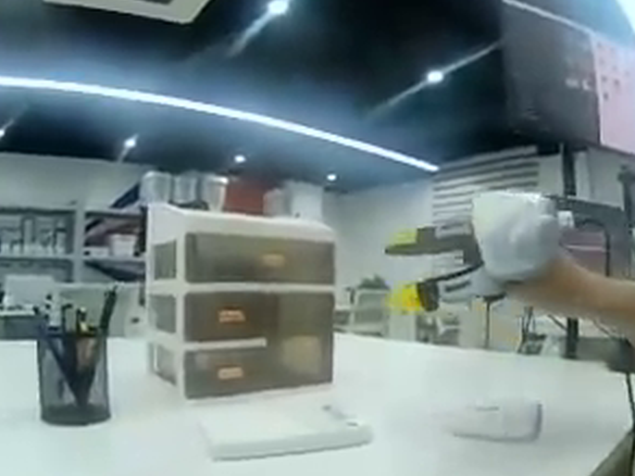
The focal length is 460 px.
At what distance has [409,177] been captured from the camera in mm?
6119

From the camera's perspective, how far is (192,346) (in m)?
0.507

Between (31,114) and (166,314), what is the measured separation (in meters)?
4.586

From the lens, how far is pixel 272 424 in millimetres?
391

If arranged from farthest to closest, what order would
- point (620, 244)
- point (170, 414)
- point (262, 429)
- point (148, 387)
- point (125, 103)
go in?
point (125, 103), point (620, 244), point (148, 387), point (170, 414), point (262, 429)

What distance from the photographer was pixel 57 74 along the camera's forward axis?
3.291 m

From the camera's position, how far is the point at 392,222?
6159 millimetres

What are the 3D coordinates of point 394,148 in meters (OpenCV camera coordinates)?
(0.950, -1.105, 5.526)

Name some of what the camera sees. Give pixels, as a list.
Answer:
- black mesh pen cup (72, 374)

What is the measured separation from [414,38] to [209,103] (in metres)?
1.935

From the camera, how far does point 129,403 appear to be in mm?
488

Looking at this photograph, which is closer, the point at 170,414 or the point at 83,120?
the point at 170,414

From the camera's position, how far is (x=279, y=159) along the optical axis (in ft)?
19.577

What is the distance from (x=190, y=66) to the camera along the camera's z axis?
3.558 metres

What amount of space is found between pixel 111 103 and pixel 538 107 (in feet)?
13.740

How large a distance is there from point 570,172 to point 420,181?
5014mm

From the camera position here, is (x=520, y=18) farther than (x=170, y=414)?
Yes

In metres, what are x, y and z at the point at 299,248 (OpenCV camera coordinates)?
(-0.024, 0.014, 0.608)
